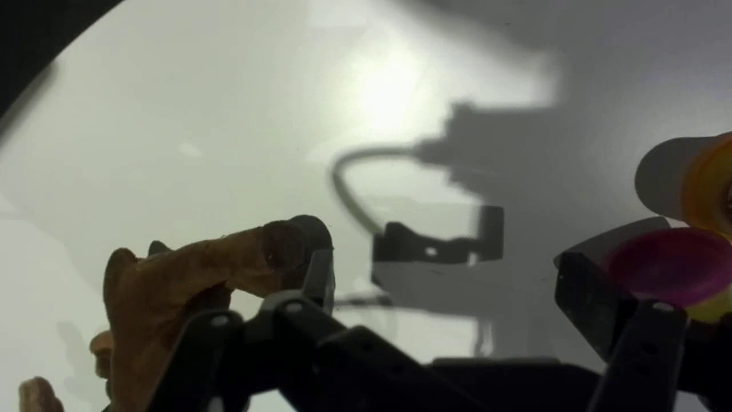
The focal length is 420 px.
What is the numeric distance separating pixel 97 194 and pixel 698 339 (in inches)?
12.14

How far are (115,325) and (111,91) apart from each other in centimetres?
13.7

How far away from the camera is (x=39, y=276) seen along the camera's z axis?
0.294 metres

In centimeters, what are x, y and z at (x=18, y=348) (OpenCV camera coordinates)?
(-26.1, 10.5, 31.4)

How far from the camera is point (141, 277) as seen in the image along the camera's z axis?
0.217 meters

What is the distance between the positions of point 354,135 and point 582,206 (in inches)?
4.87

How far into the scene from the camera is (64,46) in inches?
9.86

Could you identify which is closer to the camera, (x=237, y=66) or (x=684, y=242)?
(x=684, y=242)

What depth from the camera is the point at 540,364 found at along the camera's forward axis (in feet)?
0.316

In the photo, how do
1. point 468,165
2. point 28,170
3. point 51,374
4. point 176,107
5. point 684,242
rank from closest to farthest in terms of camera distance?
point 684,242, point 468,165, point 176,107, point 28,170, point 51,374

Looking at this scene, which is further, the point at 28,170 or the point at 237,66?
the point at 28,170

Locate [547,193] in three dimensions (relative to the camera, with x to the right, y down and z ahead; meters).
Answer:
(0.093, -0.007, 0.216)

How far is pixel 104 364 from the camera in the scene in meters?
0.274

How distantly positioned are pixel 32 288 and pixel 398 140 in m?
0.281

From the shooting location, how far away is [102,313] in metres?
0.291

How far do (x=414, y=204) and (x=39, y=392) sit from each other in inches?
9.27

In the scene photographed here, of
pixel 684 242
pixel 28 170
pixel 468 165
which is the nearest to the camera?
pixel 684 242

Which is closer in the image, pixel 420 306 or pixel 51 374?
pixel 420 306

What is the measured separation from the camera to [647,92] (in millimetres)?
196

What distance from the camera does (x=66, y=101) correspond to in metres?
0.259

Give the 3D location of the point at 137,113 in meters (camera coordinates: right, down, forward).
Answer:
(-0.138, -0.057, 0.252)

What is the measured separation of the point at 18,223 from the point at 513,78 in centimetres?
32.9

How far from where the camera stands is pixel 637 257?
7.38 inches
